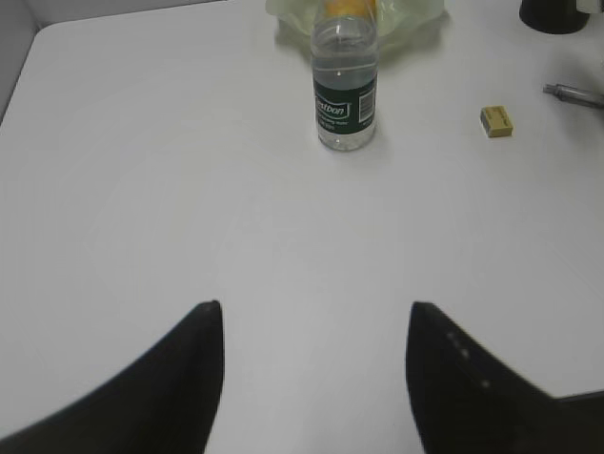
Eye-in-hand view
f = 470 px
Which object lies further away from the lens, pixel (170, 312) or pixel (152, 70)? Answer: pixel (152, 70)
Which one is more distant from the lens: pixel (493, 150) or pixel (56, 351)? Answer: pixel (493, 150)
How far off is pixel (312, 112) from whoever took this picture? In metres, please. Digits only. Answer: 0.497
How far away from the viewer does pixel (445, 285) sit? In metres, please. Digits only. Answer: 0.370
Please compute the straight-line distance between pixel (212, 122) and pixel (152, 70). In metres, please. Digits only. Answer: 0.130
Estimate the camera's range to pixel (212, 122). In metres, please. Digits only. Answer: 0.500
